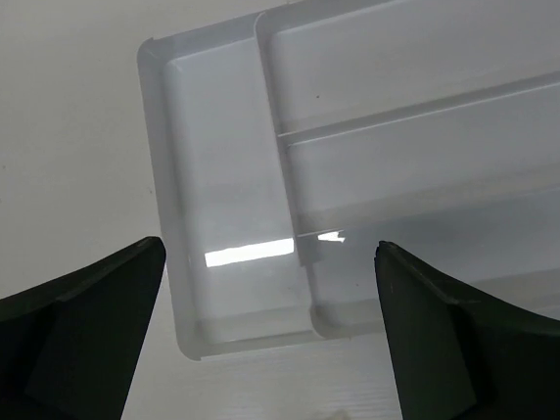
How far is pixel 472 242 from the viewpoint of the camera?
0.300m

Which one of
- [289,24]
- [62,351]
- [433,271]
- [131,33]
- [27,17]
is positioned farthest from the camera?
[27,17]

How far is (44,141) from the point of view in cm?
38.2

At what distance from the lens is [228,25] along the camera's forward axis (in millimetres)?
329

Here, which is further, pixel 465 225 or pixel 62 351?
pixel 465 225

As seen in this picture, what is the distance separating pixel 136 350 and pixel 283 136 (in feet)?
0.774

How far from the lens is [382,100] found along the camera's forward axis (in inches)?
12.52

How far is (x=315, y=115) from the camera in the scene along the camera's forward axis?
32.8cm

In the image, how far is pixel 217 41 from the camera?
0.344 m

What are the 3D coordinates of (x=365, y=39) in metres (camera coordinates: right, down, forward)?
(0.073, -0.145, 0.323)

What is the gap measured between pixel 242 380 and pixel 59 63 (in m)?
0.355

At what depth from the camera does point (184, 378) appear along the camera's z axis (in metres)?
0.343

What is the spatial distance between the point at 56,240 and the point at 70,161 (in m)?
0.079

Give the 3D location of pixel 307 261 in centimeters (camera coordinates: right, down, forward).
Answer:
(2.3, 4.4, 32.4)

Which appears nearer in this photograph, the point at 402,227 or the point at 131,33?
the point at 402,227

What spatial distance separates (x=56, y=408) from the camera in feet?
0.270

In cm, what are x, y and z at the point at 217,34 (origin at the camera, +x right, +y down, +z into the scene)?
(-5.5, -15.5, 33.7)

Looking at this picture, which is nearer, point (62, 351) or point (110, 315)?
point (62, 351)

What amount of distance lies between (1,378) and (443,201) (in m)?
0.301

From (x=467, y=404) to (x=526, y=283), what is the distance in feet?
0.870

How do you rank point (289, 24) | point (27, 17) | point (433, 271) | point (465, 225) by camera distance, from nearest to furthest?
point (433, 271) → point (465, 225) → point (289, 24) → point (27, 17)

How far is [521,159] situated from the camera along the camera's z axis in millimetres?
296

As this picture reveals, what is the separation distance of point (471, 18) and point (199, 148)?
25.3 centimetres
